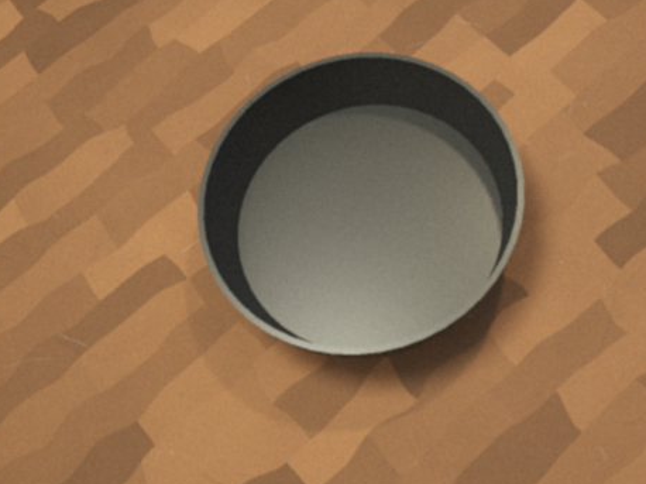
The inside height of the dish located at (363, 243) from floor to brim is 26mm.
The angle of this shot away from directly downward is 24°.
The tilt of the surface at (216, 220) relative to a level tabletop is 82°.
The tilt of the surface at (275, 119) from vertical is 10°.
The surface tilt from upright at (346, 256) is 90°.
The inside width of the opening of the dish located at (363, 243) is 108mm.
